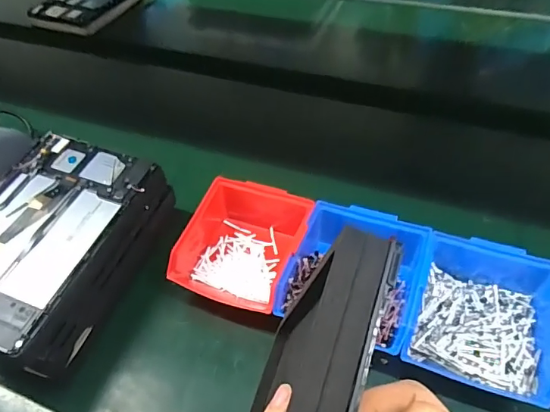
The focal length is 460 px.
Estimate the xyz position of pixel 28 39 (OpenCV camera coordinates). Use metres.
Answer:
(-0.821, -0.551, 1.530)

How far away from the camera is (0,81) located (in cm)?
156.8

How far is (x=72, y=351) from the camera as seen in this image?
0.42 metres

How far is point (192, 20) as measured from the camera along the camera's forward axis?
1257 mm

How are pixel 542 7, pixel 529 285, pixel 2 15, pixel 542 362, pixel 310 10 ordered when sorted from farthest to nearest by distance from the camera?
pixel 2 15 → pixel 310 10 → pixel 542 7 → pixel 529 285 → pixel 542 362

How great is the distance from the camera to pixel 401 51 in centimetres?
122.6

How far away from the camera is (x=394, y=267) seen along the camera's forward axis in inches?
8.31

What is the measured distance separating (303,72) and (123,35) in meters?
0.61

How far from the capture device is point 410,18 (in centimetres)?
115.8

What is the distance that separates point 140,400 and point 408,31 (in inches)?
41.62

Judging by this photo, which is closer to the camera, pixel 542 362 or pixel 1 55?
pixel 542 362

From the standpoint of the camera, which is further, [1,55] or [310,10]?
[1,55]

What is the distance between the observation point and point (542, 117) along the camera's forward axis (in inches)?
37.41

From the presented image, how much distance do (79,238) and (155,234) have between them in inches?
4.03

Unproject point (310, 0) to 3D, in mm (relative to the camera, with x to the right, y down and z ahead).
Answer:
(77, -472, 1139)

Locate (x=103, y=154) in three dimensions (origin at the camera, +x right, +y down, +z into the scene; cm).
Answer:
(-19.1, -5.6, 50.7)

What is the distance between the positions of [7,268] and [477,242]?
0.45 m

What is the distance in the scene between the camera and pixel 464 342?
0.45m

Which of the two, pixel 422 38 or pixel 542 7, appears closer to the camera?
pixel 542 7

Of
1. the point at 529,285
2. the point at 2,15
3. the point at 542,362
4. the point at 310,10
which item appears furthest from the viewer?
the point at 2,15

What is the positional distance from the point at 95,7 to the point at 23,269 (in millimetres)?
708

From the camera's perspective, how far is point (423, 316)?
1.524 ft

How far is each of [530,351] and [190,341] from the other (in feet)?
1.05
